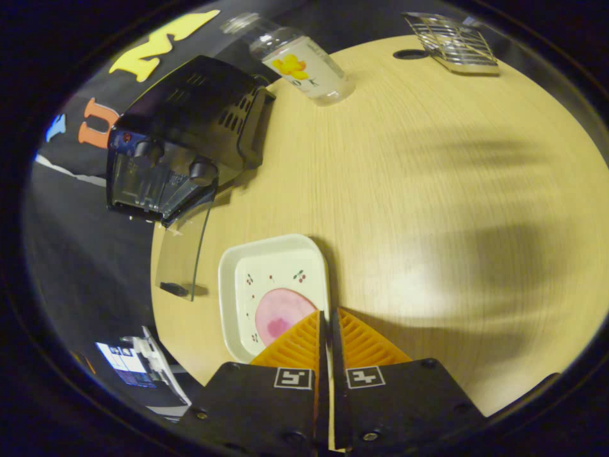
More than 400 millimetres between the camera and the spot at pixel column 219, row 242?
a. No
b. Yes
a
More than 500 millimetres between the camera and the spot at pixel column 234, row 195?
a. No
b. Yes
a
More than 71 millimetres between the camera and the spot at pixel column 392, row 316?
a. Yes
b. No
a
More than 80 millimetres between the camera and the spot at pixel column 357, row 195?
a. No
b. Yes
b
